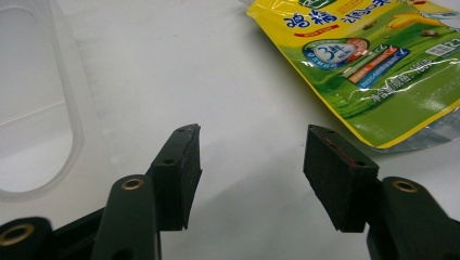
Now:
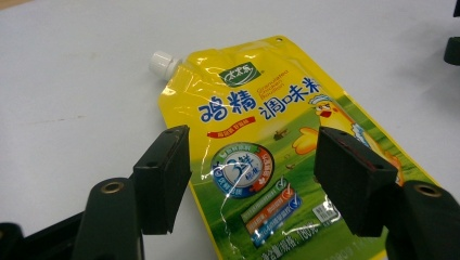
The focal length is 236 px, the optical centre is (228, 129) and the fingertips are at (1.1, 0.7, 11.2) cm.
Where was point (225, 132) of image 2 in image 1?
[311, 34]
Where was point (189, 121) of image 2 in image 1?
[277, 26]
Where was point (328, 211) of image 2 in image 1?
[445, 49]
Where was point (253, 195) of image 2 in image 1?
[350, 63]
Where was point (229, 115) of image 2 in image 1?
[312, 25]
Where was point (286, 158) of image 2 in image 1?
[382, 34]
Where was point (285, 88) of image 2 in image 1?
[367, 1]
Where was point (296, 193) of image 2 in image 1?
[401, 48]
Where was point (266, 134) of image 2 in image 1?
[353, 30]
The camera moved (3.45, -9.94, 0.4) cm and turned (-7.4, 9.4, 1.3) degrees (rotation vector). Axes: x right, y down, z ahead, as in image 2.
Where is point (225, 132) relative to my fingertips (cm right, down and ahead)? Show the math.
In image 1: (311, 34)
Lens distortion: small
Corrected for the turn = (311, 34) rotated by (7.4, -9.4, -1.3) degrees = (271, 0)
Disparity in y = 0 - 132 = -132 px
Pixels from centre = 0 - 129 = -129 px
Depth = (focal length * move down - pixels from centre * move ahead) / disparity = (236 * (-9.94) - (-129) * 0.4) / (-132) = (-2345.84 - (-51.6)) / (-132) = -2294.24 / (-132) = 17.4 cm
Right of the camera = (x - centre x) * depth / focal length = (225 - 228) * 17.4 / 236 = -0.2 cm
Down from the camera = (y - centre y) * depth / focal length = (132 - 129) * 17.4 / 236 = 0.2 cm
Offset = (right, down, depth) - fingertips = (-0.2, 0.2, 17.4) - (1.1, 0.7, 11.2) = (-1.3, -0.5, 6.2) cm
Would closing now pinch that exact spot? no
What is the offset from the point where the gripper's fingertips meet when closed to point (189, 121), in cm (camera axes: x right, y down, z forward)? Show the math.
In image 1: (277, 26)
Lens distortion: small
Corrected for the turn = (277, 26) rotated by (7.4, -9.4, -1.3) degrees = (237, -11)
Disparity in y = -11 - 121 = -132 px
Pixels from centre = -11 - 129 = -140 px
Depth = (focal length * move down - pixels from centre * move ahead) / disparity = (236 * (-9.94) - (-140) * 0.4) / (-132) = (-2345.84 - (-56)) / (-132) = -2289.84 / (-132) = 17.3 cm
Right of the camera = (x - centre x) * depth / focal length = (189 - 228) * 17.3 / 236 = -2.9 cm
Down from the camera = (y - centre y) * depth / focal length = (121 - 129) * 17.3 / 236 = -0.6 cm
Offset = (right, down, depth) - fingertips = (-2.9, -0.6, 17.3) - (1.1, 0.7, 11.2) = (-4.0, -1.3, 6.1) cm
Would closing now pinch that exact spot? no
